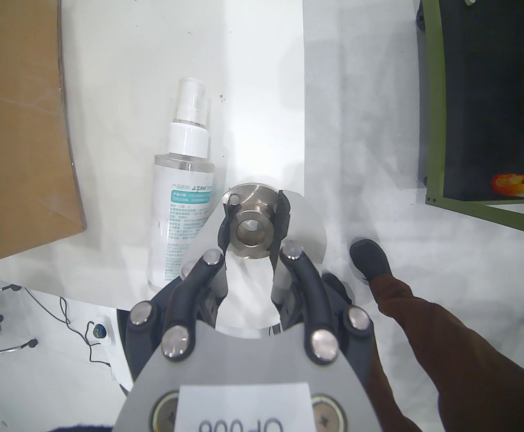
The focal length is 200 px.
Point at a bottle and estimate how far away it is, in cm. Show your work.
Pixel: (182, 174)
Edge pixels: (153, 183), (211, 187)
Apparent span = √((211 - 153)² + (187 - 183)²) = 58 px
Real span ≈ 3.6 cm
Distance = focal length × real span / apparent span = 200 × 3.6 / 58 = 12.4 cm
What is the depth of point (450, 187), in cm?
52.7
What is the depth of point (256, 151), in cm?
14.0
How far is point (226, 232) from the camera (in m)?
0.111
